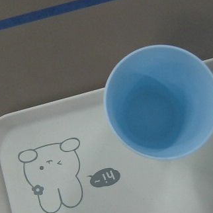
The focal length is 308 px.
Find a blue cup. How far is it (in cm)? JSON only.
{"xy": [162, 101], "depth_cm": 27.8}
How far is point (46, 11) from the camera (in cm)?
30.0
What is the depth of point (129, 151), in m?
0.283
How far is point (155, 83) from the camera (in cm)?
26.2
